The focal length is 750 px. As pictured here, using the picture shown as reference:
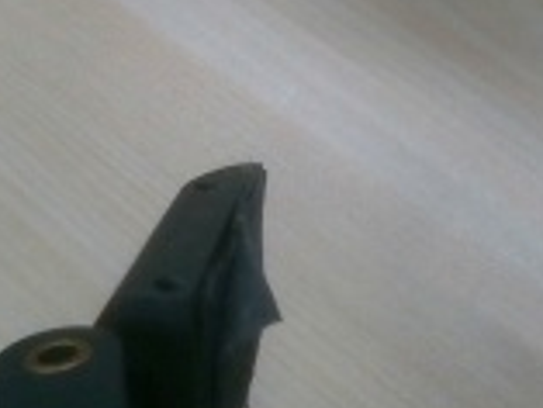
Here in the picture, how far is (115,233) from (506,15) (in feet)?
0.336

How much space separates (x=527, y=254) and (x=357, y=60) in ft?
0.195

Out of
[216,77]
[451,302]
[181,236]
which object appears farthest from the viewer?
[216,77]

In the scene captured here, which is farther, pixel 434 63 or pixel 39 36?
pixel 39 36

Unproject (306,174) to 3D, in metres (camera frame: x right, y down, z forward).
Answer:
(0.008, -0.007, 0.167)

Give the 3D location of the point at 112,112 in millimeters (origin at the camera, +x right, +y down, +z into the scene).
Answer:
(-37, -22, 183)

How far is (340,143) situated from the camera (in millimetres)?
168

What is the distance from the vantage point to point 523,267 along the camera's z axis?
5.89 inches

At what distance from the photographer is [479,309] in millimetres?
149

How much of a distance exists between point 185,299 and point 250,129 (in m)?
0.103

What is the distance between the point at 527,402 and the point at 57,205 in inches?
4.36

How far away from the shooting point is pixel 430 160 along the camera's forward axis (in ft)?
0.531

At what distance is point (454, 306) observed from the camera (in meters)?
0.150

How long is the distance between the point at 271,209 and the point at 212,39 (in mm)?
47

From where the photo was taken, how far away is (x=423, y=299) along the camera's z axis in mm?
152

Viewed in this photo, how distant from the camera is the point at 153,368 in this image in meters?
0.074

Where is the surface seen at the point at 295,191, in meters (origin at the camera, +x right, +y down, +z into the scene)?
(0.006, -0.003, 0.166)

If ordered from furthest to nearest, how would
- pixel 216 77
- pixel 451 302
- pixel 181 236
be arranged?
1. pixel 216 77
2. pixel 451 302
3. pixel 181 236

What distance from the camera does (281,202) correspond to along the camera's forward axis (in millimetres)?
166

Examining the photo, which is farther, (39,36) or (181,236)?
(39,36)

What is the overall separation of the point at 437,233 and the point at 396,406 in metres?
0.036

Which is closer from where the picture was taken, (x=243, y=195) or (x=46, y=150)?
(x=243, y=195)

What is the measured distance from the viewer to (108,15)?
0.634 feet
